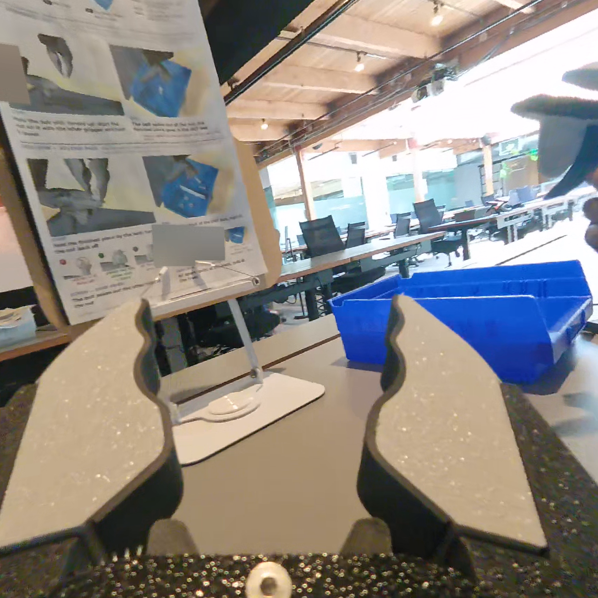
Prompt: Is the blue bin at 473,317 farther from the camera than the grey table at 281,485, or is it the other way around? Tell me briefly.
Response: The blue bin is the farther one.

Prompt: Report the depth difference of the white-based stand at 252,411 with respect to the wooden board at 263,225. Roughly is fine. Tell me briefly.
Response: Close to -123 mm.

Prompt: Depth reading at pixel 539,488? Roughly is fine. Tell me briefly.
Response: The camera is 66 mm from pixel 539,488.

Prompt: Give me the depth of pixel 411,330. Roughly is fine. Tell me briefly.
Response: 106 mm or so.

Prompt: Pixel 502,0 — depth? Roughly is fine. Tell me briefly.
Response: Close to 4948 mm.

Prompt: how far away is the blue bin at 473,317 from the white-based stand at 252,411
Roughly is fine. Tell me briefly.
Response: Estimated: 289 mm.

